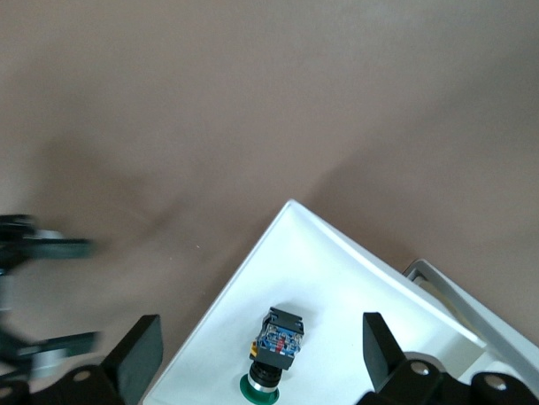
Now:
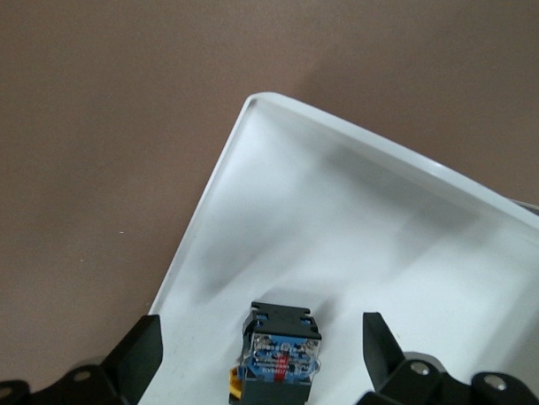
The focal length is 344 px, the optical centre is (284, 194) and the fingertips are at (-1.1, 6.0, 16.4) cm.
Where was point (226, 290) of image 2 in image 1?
[257, 298]
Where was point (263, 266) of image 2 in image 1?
[280, 290]
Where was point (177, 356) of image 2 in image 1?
[224, 328]
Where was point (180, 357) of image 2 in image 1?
[225, 329]
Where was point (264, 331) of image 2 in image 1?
[274, 323]
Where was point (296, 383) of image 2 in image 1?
[286, 355]
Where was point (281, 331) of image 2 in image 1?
[283, 326]
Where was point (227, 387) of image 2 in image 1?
[249, 350]
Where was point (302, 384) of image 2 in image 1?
[289, 356]
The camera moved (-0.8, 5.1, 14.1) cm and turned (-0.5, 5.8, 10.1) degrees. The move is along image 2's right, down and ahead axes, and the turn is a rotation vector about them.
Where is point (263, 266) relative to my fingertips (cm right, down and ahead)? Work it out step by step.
In image 1: (280, 290)
Lens distortion: small
Corrected for the turn = (280, 290) rotated by (0.5, -5.8, -10.1) degrees = (262, 289)
Parallax in y = 289 - 266 = 23 px
Pixels from centre = 289 - 194 = 95 px
Depth = (focal length · move down - pixels from centre · move ahead) / parallax = (344 · 5.1 - 95 · 14.1) / 23 = (1754.4 - 1339.5) / 23 = 414.9 / 23 = 18.0 cm
Right of the camera = (x - centre x) · depth / focal length = (263 - 284) · 18.0 / 344 = -1.1 cm
Down from the camera = (y - centre y) · depth / focal length = (266 - 194) · 18.0 / 344 = 3.8 cm
From the fingertips = (right, down, depth) - fingertips = (-1.1, 3.8, 18.0) - (-1.1, 6.0, 16.4) = (0.0, -2.2, 1.6) cm
Is that point where the fingertips would close? no
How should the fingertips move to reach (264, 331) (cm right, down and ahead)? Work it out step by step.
In image 1: (274, 323)
Lens distortion: small
Corrected for the turn = (274, 323) rotated by (0.5, -5.8, -10.1) degrees = (262, 323)
Parallax in y = 323 - 331 = -8 px, too small to triangulate
Estimated depth ≈ 16.4 cm
Right of the camera = (x - centre x) · depth / focal length = (264 - 284) · 16.4 / 344 = -1.0 cm
Down from the camera = (y - centre y) · depth / focal length = (331 - 194) · 16.4 / 344 = 6.5 cm
From the fingertips = (right, down, depth) - fingertips = (-1.0, 6.5, 16.4) - (-1.1, 6.0, 16.4) = (0.1, 0.5, 0.0) cm
Is that point where the fingertips would close? yes
